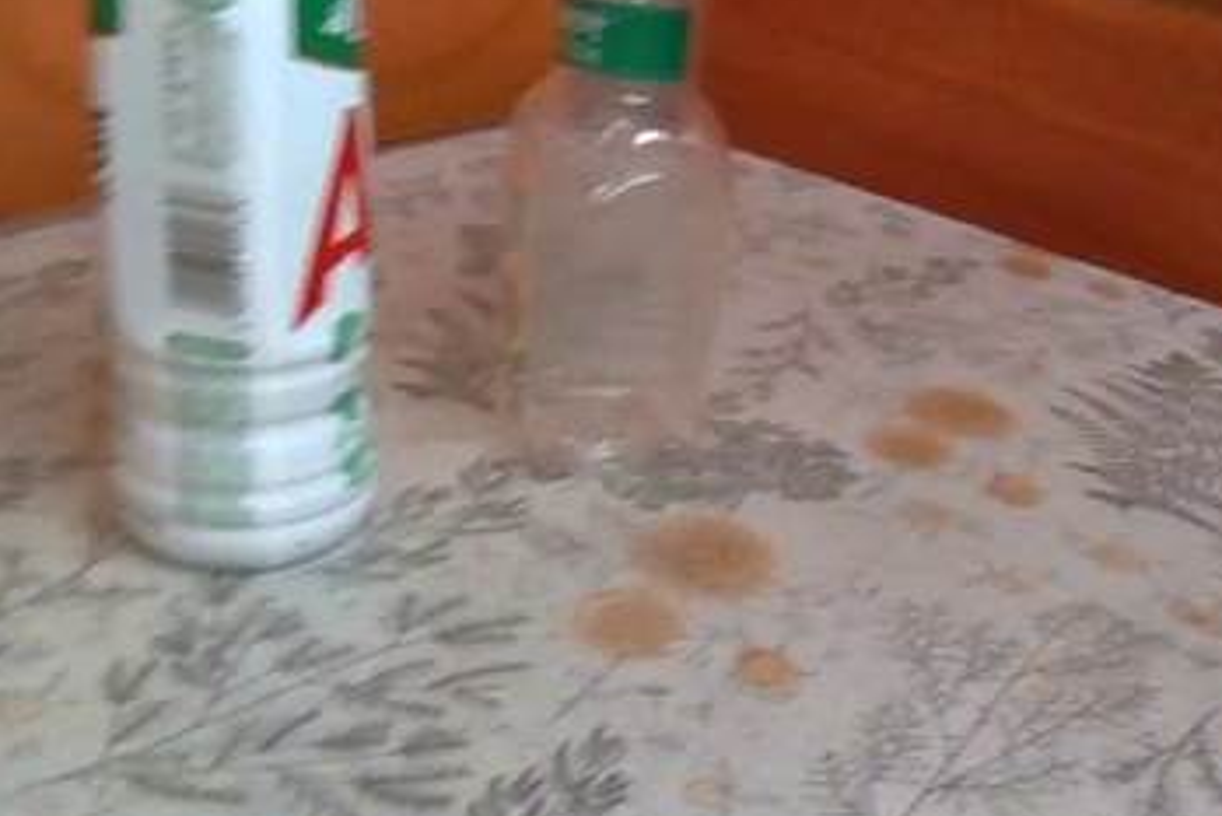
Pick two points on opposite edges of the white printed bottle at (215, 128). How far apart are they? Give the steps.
Actual size ≈ 5.7 cm
Endpoints: (94, 133), (367, 123)
Size in the image = √((367 - 94)² + (133 - 123)²) = 273 px
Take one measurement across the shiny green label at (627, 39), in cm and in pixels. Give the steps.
Actual size ≈ 3.3 cm
Endpoints: (561, 30), (686, 48)
Size in the image = √((686 - 561)² + (48 - 30)²) = 126 px
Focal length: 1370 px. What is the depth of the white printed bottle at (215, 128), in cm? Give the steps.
Distance = focal length × actual size / size in the image = 1370 × 5.7 / 273 = 28.6 cm
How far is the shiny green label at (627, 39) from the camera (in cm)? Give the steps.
Distance = focal length × actual size / size in the image = 1370 × 3.3 / 126 = 35.9 cm
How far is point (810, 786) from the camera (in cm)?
30.8
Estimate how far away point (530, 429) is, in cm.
41.8
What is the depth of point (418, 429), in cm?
42.4
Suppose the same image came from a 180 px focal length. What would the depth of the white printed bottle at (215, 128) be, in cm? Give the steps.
Distance = focal length × actual size / size in the image = 180 × 5.7 / 273 = 3.8 cm
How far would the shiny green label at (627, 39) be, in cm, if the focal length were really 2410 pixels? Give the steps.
Distance = focal length × actual size / size in the image = 2410 × 3.3 / 126 = 63.1 cm
